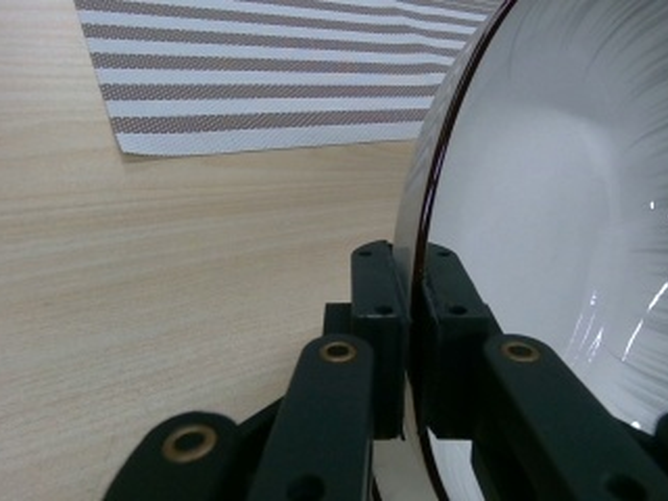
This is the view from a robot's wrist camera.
<question>If you measured from the camera, would the spot at [224, 103] or the spot at [82, 241] be closer?</question>
<answer>the spot at [82, 241]</answer>
<question>what is distance of the spot at [362, 406] to the camera</question>
<answer>roughly 6.0 centimeters</answer>
<question>Of the spot at [520, 94] and the spot at [299, 241], which is a longer way from the camera?</question>
<answer>the spot at [299, 241]</answer>
<question>Range to the spot at [293, 136]?</question>
<answer>roughly 24.5 centimeters</answer>
<question>If you measured straight from the spot at [224, 103] to the spot at [293, 136] with a ruler, what would you get?</question>
<answer>roughly 3.9 centimeters</answer>
<question>I want to know how far the spot at [543, 245] is from the camera.</question>
<answer>roughly 17.4 centimeters</answer>
<question>how far away is the spot at [362, 406] from the spot at [520, 94]</question>
<answer>roughly 13.2 centimeters</answer>
